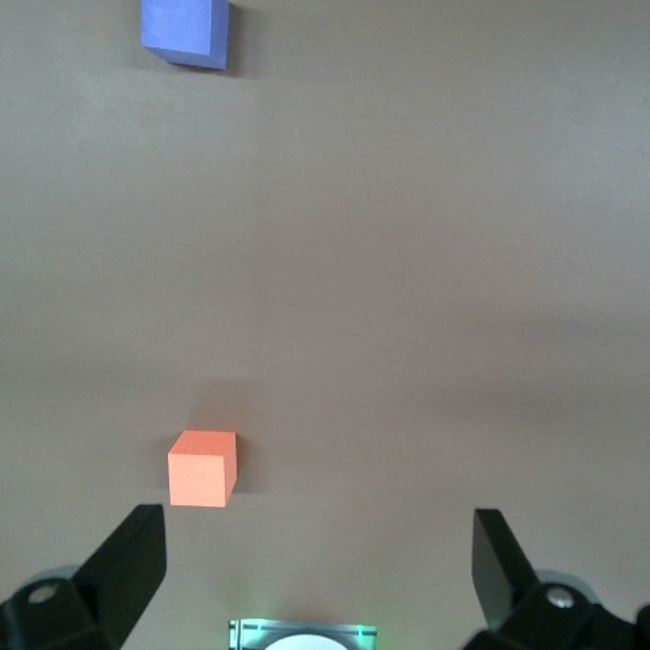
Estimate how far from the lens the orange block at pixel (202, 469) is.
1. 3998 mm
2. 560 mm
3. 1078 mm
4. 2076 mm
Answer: 2.
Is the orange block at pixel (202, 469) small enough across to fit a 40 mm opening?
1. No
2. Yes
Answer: 1.
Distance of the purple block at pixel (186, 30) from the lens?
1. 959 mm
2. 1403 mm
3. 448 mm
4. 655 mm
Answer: 3.
